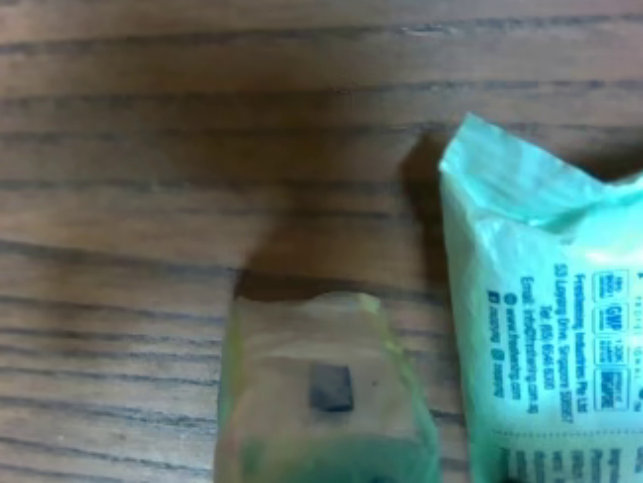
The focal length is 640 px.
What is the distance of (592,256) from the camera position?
0.084 meters

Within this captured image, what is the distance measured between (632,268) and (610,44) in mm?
40

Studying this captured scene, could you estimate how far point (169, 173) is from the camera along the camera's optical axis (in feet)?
0.352

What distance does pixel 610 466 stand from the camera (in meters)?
0.096

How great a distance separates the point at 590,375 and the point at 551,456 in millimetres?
15

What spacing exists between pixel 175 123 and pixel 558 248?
6.1 cm

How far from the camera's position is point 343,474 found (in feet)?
0.213

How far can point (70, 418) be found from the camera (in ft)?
0.388

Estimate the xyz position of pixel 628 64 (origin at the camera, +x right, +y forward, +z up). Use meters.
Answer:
(0.047, 0.106, 0.027)

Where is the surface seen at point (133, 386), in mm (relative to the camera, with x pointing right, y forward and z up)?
(-36, 117, -27)

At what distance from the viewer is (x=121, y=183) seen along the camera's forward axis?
10.7cm

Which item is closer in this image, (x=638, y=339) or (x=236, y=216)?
(x=638, y=339)

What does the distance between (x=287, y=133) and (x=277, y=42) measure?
0.047ft

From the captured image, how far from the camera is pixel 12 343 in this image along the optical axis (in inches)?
4.48

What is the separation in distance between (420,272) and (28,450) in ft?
0.273

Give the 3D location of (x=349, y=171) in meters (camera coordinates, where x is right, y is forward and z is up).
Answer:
(0.004, 0.109, 0.012)

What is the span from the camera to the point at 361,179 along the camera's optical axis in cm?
10.9

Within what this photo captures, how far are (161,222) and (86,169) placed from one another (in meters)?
0.016

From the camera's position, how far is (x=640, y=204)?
0.278 ft

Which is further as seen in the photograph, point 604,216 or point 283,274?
point 283,274
